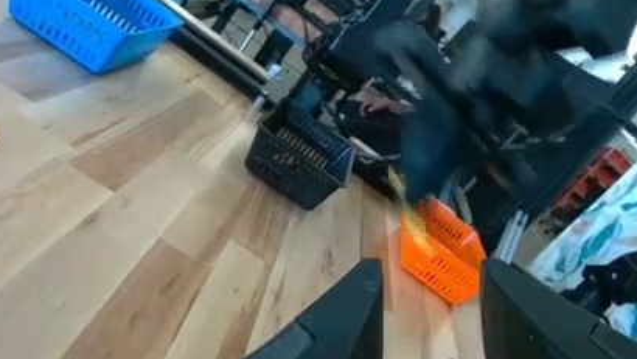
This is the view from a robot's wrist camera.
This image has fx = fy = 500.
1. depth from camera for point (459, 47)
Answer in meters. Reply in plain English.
In this image, the depth of point (459, 47) is roughly 0.400 meters.
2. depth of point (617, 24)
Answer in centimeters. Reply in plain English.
The range from the camera to point (617, 24) is 34.2 centimeters.
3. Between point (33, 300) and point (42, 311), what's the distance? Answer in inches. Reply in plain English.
Point (42, 311) lies at a distance from point (33, 300) of about 0.3 inches.
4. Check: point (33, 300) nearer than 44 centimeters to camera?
yes
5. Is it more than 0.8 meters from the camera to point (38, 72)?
no
